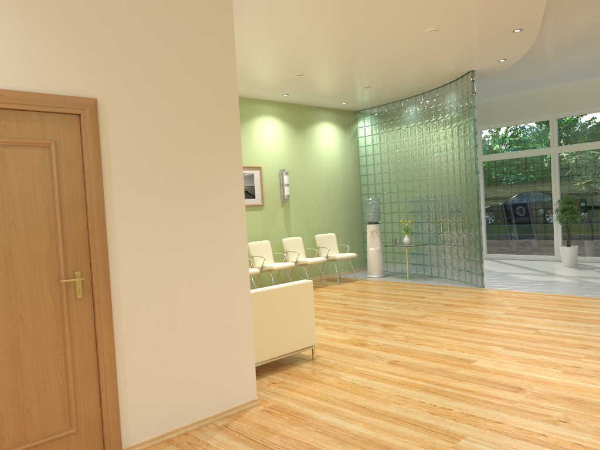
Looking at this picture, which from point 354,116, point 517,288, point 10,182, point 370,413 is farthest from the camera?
point 354,116

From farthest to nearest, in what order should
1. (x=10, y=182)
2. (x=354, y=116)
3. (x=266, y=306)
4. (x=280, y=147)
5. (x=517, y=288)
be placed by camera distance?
(x=354, y=116) > (x=280, y=147) > (x=517, y=288) > (x=266, y=306) > (x=10, y=182)

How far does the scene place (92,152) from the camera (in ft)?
9.80

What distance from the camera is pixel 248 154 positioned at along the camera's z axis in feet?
29.3

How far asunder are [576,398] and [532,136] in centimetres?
848

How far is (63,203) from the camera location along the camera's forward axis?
9.51ft

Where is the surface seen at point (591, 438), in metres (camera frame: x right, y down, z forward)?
(1.67, 1.23, 2.98)

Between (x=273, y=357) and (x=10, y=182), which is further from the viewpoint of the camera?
(x=273, y=357)

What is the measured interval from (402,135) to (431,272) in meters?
2.65

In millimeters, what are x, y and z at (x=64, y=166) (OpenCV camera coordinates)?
(-1316, -329, 2906)

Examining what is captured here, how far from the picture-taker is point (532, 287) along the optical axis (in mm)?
7823

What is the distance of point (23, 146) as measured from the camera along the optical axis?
276 cm

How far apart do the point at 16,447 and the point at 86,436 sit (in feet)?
1.20

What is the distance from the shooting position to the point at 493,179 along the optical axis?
1159 cm

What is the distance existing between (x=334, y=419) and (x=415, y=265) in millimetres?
6772

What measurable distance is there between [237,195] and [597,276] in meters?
7.22

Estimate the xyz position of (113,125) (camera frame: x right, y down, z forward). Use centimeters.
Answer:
(-111, -59, 309)

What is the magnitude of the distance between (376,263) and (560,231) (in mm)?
3987

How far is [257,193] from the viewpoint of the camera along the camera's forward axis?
29.7 ft

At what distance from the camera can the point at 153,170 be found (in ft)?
10.7

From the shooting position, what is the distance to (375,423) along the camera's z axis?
11.0 feet

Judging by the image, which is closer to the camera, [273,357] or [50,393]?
[50,393]
